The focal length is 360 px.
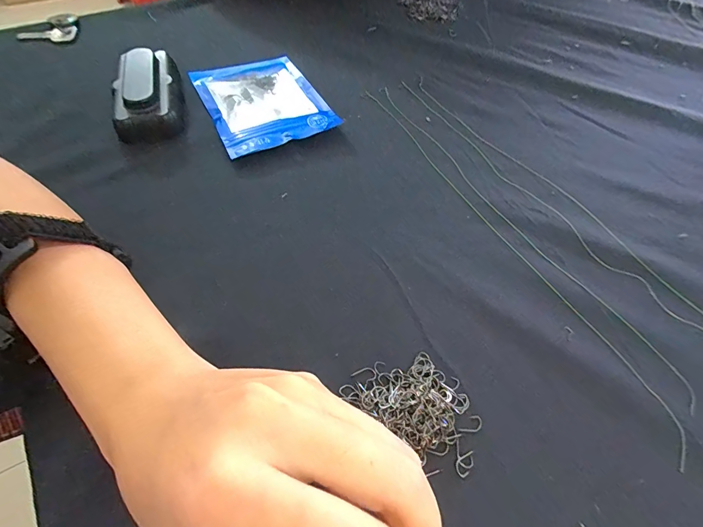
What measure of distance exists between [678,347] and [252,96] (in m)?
0.38

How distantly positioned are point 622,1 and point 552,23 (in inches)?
6.37

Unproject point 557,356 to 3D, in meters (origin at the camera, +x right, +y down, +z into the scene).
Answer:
(0.120, 0.054, 0.212)

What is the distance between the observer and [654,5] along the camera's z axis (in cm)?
52.1

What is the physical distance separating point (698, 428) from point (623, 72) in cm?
38.9

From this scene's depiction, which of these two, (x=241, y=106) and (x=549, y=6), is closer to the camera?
(x=241, y=106)

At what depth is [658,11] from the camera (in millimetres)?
505

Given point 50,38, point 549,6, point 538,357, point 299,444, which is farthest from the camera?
point 549,6

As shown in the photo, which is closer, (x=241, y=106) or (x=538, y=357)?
(x=538, y=357)

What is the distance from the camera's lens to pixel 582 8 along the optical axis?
499 millimetres

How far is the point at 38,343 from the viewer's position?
0.16 metres

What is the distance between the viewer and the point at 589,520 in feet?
0.56

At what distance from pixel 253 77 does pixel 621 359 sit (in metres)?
0.38

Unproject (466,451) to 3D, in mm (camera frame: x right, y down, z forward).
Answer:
(58, 95, 183)

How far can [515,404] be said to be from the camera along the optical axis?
0.648 ft

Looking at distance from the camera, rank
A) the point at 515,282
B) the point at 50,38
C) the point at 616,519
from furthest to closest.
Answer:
the point at 50,38 > the point at 515,282 > the point at 616,519

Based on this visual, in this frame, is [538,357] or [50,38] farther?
[50,38]

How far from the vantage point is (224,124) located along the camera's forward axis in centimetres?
31.4

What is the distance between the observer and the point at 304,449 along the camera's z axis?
9.7 centimetres

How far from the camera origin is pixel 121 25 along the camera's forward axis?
50.2cm

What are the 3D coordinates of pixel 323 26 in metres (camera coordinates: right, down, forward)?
(-0.040, -0.332, 0.510)

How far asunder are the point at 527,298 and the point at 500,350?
0.04 m

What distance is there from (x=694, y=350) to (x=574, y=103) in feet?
0.86
